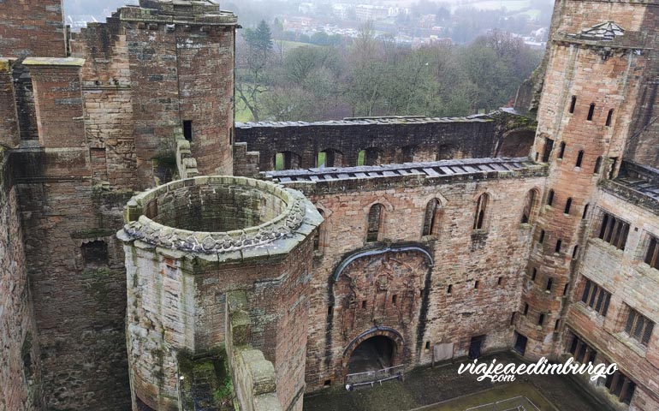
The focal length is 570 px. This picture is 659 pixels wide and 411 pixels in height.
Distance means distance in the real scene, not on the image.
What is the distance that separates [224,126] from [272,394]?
9.07 m

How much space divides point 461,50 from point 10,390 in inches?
2319

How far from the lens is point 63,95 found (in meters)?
12.6

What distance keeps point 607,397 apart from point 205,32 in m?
16.9

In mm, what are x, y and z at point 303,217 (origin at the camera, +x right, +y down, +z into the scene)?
(-417, 185, 9164)

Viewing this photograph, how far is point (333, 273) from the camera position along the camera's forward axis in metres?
17.7

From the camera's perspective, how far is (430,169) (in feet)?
62.0

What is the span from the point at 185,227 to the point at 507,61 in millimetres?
52874

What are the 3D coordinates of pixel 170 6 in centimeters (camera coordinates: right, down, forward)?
(-371, -466, 1341)

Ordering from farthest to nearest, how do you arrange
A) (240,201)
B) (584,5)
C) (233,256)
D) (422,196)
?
1. (584,5)
2. (422,196)
3. (240,201)
4. (233,256)

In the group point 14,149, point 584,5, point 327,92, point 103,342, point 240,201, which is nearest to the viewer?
point 240,201

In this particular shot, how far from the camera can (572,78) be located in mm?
18312

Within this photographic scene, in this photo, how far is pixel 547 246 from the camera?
20.0 meters

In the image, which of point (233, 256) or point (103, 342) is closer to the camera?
point (233, 256)

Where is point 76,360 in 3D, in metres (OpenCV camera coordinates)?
(-6.64, 4.05, 15.04)

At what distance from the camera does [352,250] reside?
17.8 meters

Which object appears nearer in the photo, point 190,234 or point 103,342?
point 190,234

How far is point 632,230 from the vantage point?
17703mm

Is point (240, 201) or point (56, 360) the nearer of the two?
point (240, 201)

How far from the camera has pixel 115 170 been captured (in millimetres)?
14820

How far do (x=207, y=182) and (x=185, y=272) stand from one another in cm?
236

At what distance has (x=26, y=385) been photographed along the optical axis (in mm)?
13320

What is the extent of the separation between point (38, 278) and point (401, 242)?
34.0 feet
